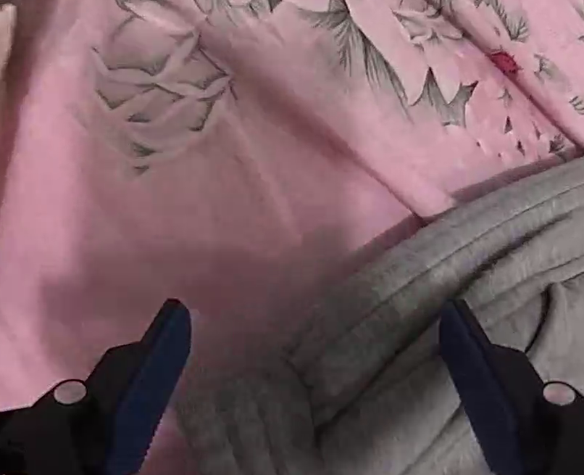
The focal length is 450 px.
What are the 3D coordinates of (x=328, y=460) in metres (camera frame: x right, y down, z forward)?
(0.010, 0.063, 0.115)

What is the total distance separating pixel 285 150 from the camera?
0.16 m

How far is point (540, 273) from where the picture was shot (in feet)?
0.47

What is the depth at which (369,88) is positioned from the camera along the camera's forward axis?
164 millimetres

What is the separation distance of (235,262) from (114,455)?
86 millimetres

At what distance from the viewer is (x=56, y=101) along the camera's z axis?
0.15 meters

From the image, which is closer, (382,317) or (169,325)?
(169,325)

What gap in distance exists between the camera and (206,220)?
0.15 metres

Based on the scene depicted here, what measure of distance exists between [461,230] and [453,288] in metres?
0.02

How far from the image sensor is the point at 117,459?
70mm

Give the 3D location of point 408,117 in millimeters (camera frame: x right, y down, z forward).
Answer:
(45, -46, 165)

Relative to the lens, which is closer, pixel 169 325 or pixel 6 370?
pixel 169 325

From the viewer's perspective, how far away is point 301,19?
163 millimetres

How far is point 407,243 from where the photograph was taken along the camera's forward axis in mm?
143

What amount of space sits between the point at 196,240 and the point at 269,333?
3.9 cm

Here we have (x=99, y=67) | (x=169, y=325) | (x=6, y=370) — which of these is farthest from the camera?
(x=99, y=67)

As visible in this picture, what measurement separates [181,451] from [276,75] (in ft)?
0.45

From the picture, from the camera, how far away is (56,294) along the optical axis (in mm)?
138

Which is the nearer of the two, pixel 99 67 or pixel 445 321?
pixel 445 321

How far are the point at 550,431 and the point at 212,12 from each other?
0.17 metres

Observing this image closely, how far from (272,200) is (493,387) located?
9.7 cm

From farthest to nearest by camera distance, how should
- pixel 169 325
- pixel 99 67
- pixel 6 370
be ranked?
pixel 99 67 → pixel 6 370 → pixel 169 325

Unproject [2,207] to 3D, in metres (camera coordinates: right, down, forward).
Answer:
(-0.107, -0.008, 0.140)
